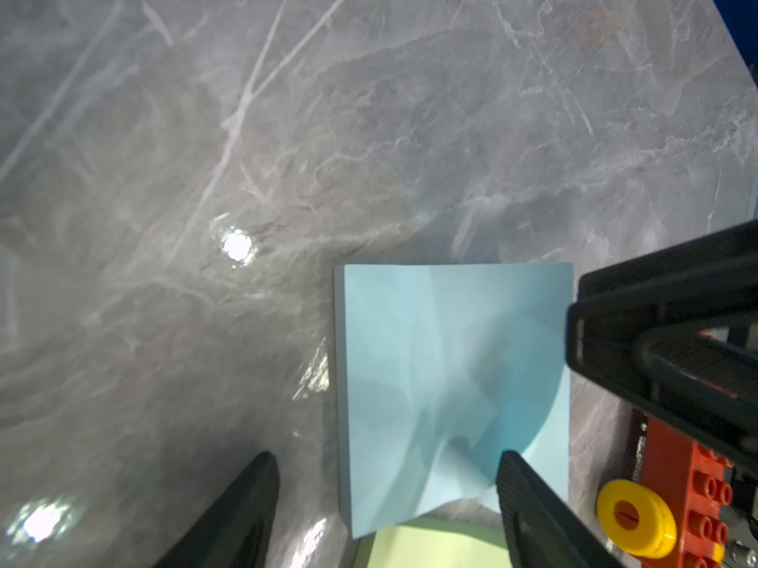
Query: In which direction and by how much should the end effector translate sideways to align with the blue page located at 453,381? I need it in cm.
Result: 2.1 cm right.
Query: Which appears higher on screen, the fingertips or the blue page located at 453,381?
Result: The blue page located at 453,381.
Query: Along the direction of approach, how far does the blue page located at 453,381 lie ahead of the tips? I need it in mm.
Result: Around 22 mm.
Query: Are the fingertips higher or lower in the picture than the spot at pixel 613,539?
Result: Higher.
